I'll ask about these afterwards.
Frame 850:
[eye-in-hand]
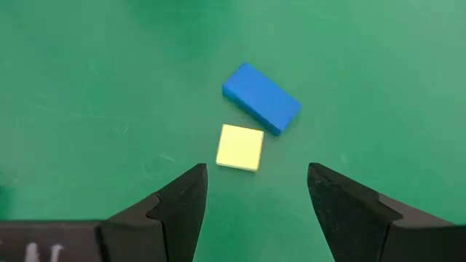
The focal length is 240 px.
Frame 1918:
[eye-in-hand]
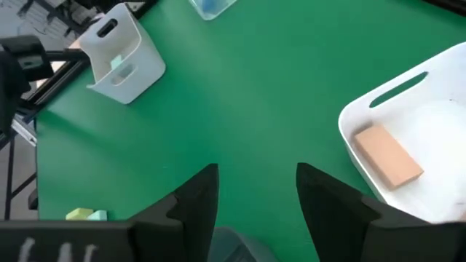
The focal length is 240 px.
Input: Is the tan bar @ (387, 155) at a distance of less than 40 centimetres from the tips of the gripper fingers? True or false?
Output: true
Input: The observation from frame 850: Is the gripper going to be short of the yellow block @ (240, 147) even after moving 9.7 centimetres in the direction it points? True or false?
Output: false
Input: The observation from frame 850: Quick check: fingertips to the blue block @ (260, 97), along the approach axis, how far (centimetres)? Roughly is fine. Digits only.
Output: 9
